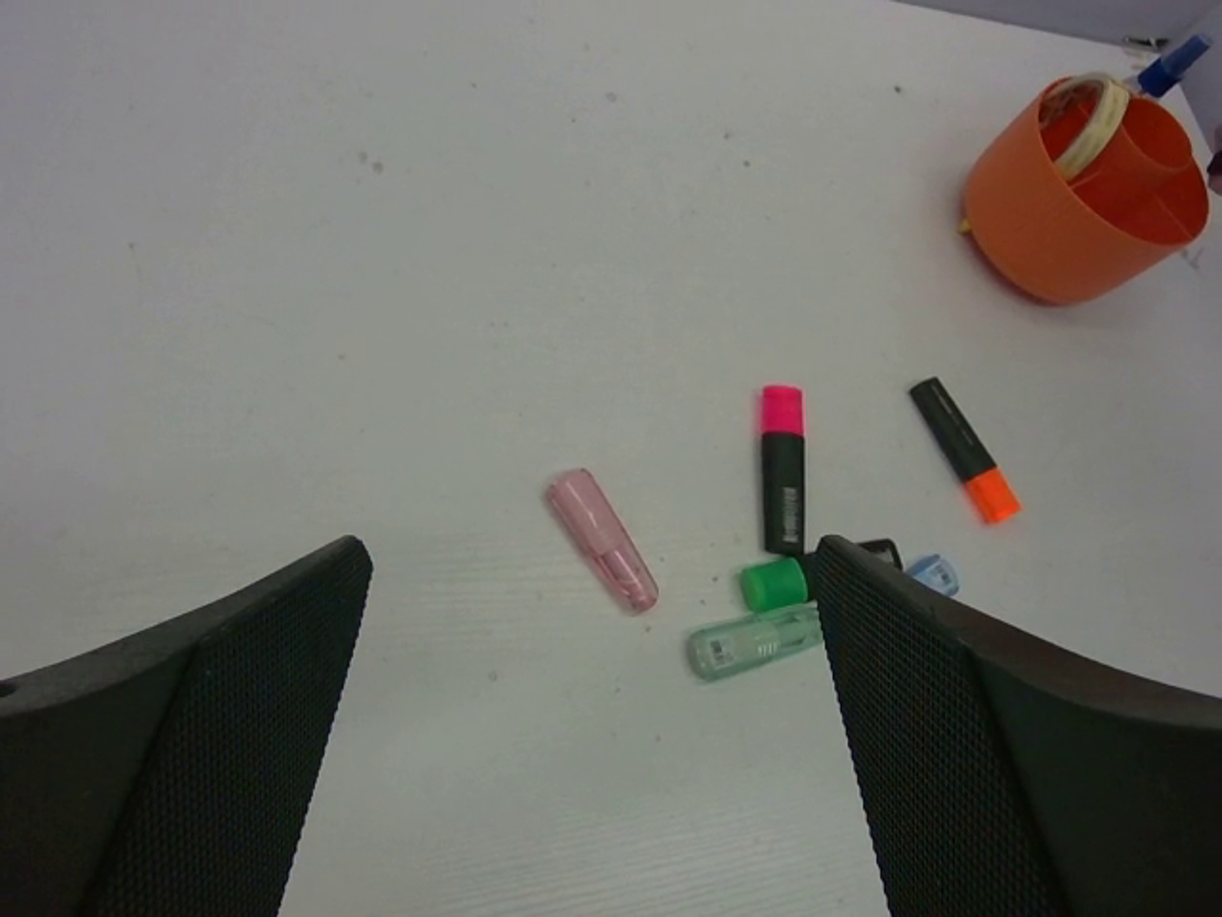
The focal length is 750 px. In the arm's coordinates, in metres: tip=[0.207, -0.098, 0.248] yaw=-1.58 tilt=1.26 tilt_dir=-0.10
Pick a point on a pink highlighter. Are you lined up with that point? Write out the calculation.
Pink highlighter: pixel (579, 501)
Where the gripper would land if it went straight down: (471, 701)
Offset right in the image: about 0.050 m
Offset up in the image: about 0.105 m
Image right, in the arm's axes = (cos(yaw), sin(yaw)) = (cos(-1.58), sin(-1.58)) = (-0.009, -1.000)
Image up, in the arm's axes = (-sin(yaw), cos(yaw)) = (1.000, -0.009)
Move = offset right * image right + offset up * image up = 0.050 * (-0.009, -1.000) + 0.105 * (1.000, -0.009) = (0.105, -0.051) m
Goal = tip + move = (0.207, -0.098) + (0.105, -0.051) = (0.312, -0.149) m
Length of the move = sqrt(0.105^2 + (-0.051)^2) = 0.117 m
Lined up (within 0.02 m)? 0.117 >= 0.02, so no
